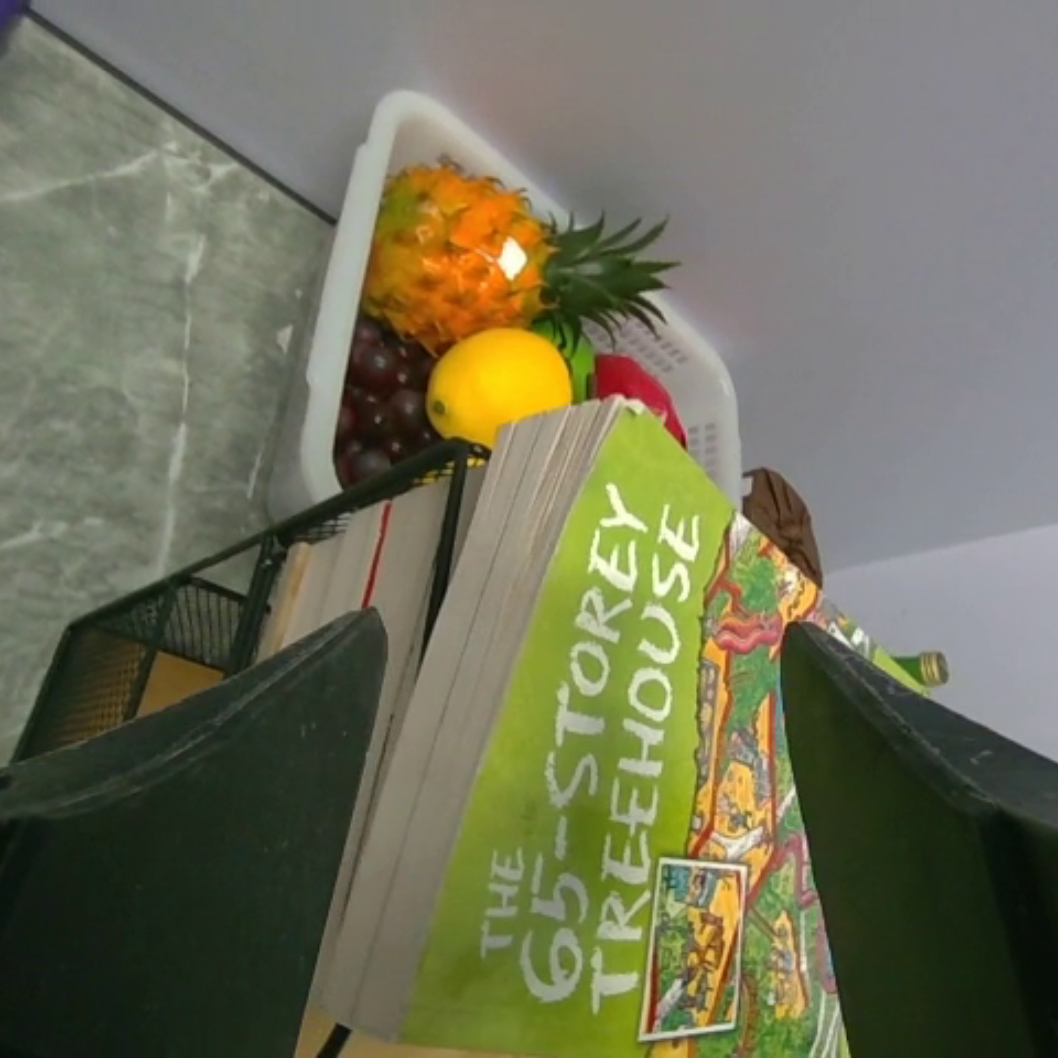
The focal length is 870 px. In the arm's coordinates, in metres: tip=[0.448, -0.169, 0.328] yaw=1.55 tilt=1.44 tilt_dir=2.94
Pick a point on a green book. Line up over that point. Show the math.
Green book: at (585, 882)
Going straight down, the gripper lands at: (441, 672)
Offset right in the picture ≈ 0.038 m
Offset up in the picture ≈ -0.036 m
Picture right, in the arm's axes = (cos(yaw), sin(yaw)) = (cos(1.55), sin(1.55)) = (0.021, 1.000)
Picture up, in the arm's axes = (-sin(yaw), cos(yaw)) = (-1.000, 0.021)
Move = offset right · picture right + offset up · picture up = 0.038 · (0.021, 1.000) + (-0.036) · (-1.000, 0.021) = (0.037, 0.037) m
Goal = tip + move = (0.448, -0.169) + (0.037, 0.037) = (0.485, -0.132) m
Distance to move = √(0.037² + 0.037²) = 0.052 m
Already lined up (within 0.02 m)? 0.052 ≥ 0.02, so no
